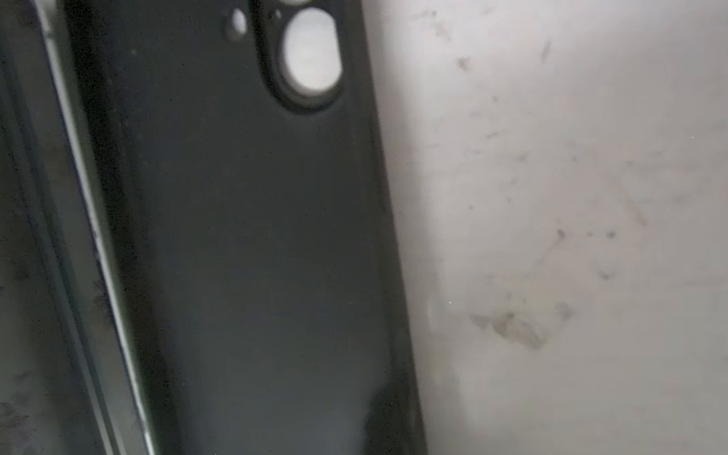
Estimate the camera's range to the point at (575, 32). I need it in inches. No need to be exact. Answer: 3 in
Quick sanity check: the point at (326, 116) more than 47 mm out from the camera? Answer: Yes
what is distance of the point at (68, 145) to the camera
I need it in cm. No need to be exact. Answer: 13 cm
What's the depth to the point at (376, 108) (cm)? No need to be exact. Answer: 10 cm
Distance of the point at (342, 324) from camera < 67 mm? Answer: No
